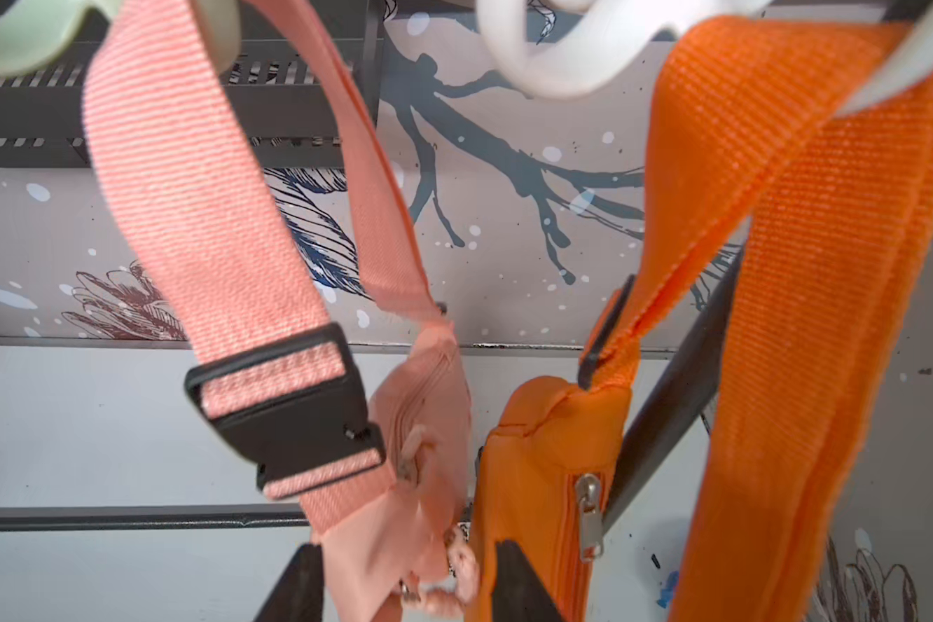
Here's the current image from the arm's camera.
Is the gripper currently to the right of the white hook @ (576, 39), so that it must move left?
No
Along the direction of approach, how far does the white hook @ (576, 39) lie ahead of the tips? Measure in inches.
1.2
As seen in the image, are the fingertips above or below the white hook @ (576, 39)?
Below
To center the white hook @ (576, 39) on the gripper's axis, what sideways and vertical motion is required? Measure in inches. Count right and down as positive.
(1.1, -3.5)
